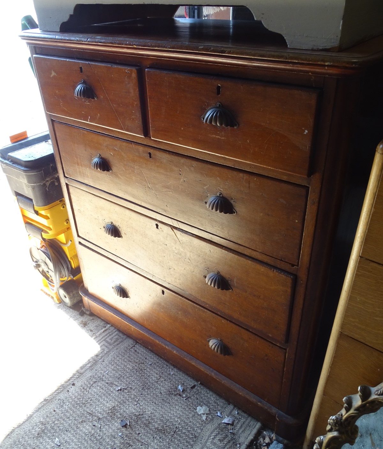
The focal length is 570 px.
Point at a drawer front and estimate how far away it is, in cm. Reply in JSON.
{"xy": [191, 191], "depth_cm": 174.1}
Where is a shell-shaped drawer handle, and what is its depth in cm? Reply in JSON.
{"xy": [219, 116], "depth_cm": 152.7}
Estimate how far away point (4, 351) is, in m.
2.35
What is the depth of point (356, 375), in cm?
162.4
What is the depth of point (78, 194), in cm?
212.3
